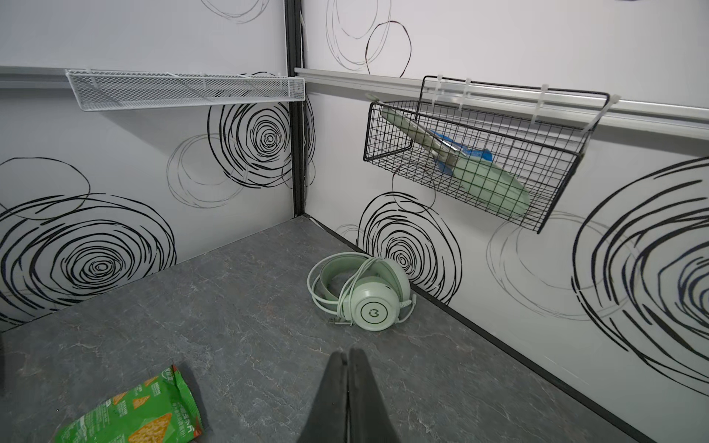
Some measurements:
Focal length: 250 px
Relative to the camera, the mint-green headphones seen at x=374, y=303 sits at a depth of 0.463 meters.
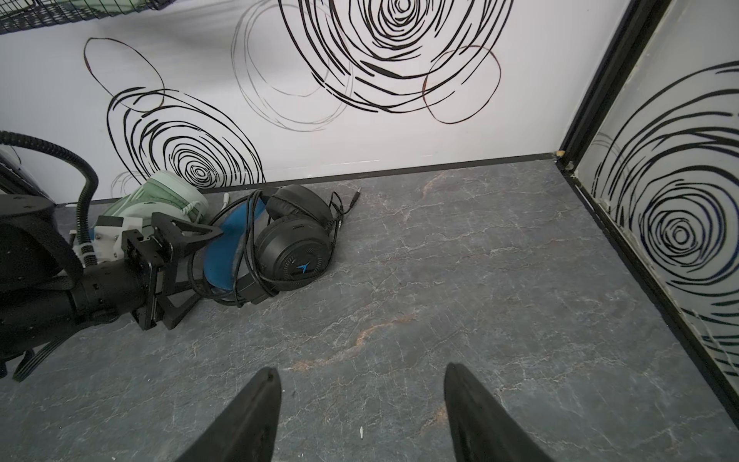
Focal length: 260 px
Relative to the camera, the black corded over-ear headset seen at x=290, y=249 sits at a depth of 0.313 meters.
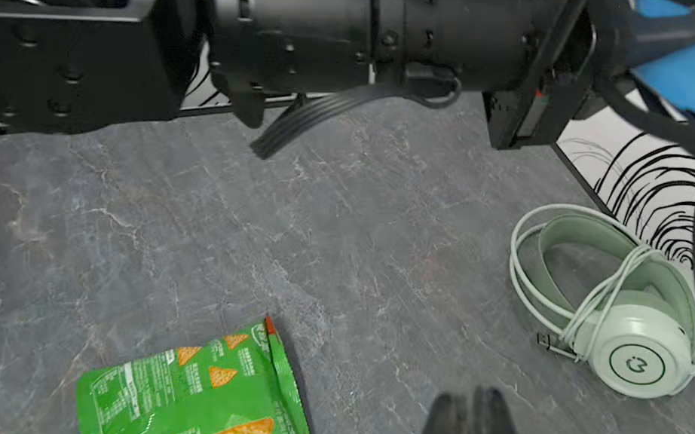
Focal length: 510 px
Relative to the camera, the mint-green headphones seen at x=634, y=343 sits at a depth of 0.453 meters.
